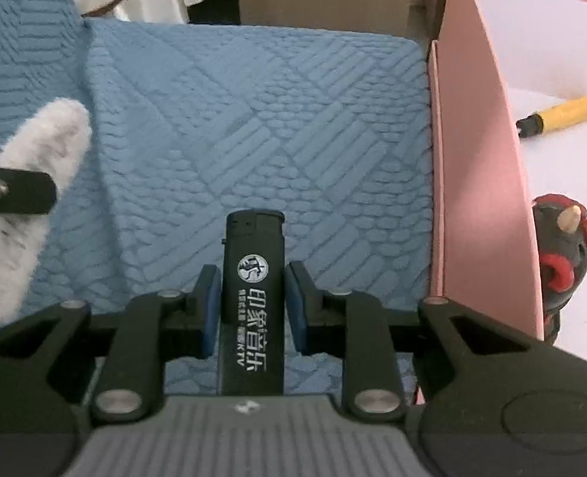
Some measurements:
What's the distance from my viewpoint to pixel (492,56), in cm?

18.8 cm

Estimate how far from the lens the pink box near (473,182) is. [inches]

7.9 in

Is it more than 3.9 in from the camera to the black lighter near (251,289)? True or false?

true

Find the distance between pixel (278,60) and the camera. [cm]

36.7 cm

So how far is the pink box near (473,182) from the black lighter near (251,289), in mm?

125 mm

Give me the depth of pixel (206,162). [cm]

30.7 cm

